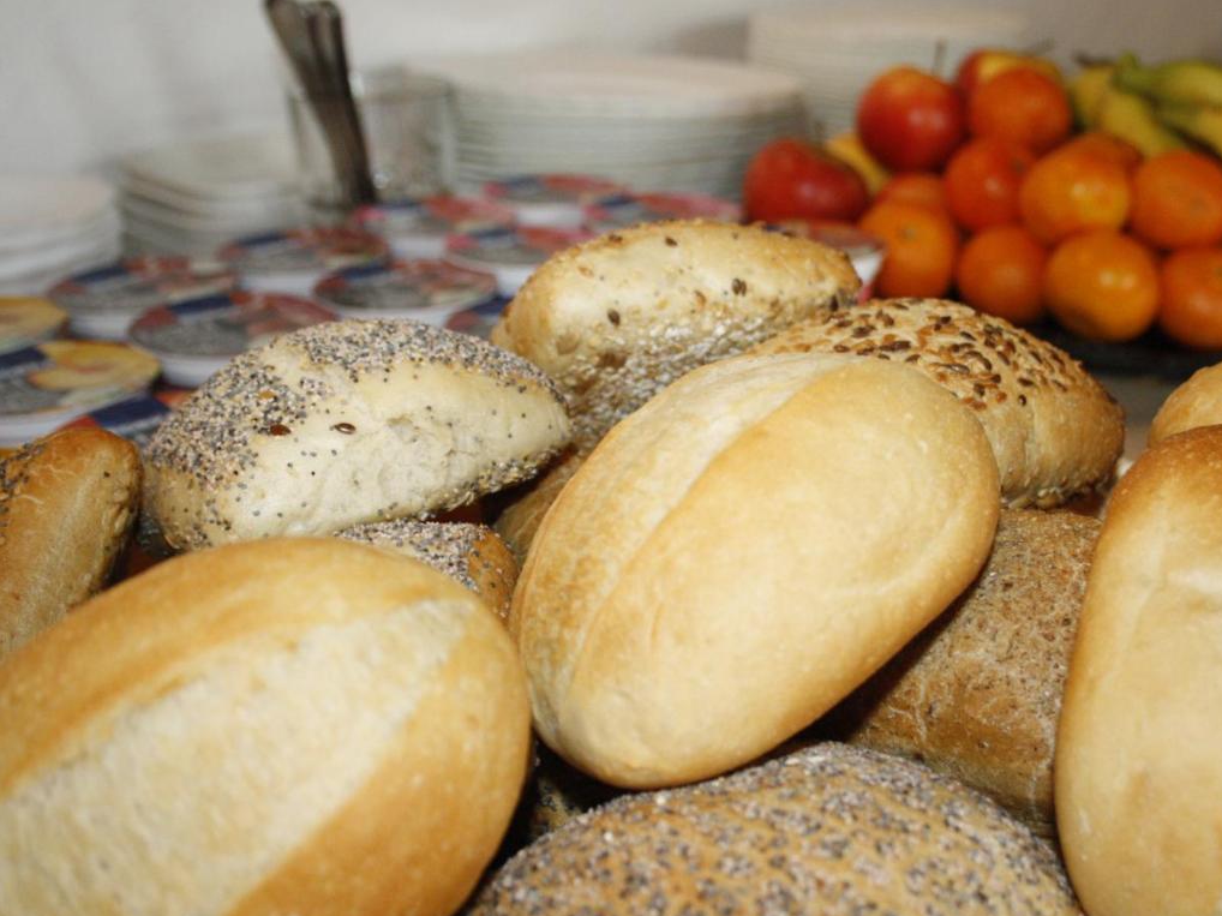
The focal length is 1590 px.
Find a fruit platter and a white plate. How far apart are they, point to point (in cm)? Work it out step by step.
Fruit platter: at (1106, 208), depth ≈ 74.3 cm
White plate: at (614, 84), depth ≈ 85.0 cm
Offset across the image ≈ 25.4 cm
Depth offset = 85.0 - 74.3 = 10.7 cm
Total distance = sqrt(offset across the image^2 + depth offset^2) = sqrt(25.4^2 + 10.7^2) = 27.6 cm
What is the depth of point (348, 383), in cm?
47.0
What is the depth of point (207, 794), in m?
0.376
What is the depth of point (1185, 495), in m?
0.425
